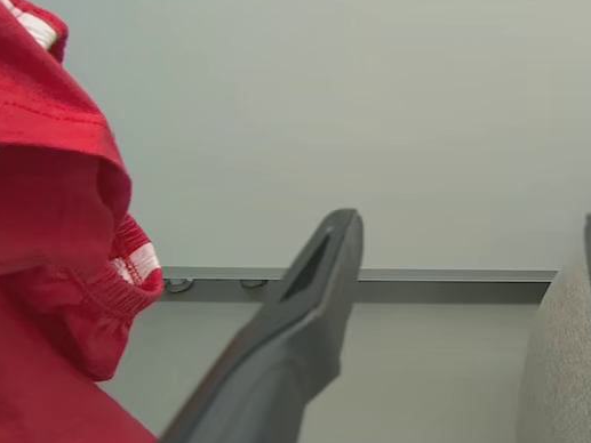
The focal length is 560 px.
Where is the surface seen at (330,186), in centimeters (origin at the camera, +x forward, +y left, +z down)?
(71.2, -4.4, -4.3)

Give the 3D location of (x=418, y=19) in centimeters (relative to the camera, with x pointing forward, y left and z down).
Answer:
(57.1, -12.6, -21.4)

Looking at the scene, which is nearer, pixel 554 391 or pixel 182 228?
pixel 554 391

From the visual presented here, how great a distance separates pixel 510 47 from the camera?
1.843 feet

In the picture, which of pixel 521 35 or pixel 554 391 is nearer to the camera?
pixel 554 391

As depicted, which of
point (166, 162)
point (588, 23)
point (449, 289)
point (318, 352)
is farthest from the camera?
point (449, 289)

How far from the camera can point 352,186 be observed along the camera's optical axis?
2.314ft

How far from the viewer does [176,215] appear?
2.584 feet

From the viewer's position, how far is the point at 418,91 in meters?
0.616

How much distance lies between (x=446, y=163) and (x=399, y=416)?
30.3cm

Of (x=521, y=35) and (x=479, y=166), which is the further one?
(x=479, y=166)

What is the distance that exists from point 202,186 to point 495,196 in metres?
0.366

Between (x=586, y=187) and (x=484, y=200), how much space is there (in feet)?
0.425

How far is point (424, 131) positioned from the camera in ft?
2.105

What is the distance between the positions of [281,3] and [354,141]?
172 mm

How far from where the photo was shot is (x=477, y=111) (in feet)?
2.005

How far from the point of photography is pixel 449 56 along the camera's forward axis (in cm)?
58.5

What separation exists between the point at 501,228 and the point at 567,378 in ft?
1.254

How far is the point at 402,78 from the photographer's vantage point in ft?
2.006

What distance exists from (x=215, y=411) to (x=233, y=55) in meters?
0.609

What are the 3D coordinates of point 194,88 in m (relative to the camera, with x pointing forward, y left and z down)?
(0.678, 0.110, -0.152)

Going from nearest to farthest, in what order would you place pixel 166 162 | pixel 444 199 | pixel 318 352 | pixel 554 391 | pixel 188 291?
1. pixel 318 352
2. pixel 554 391
3. pixel 444 199
4. pixel 166 162
5. pixel 188 291

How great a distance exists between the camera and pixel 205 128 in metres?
0.704
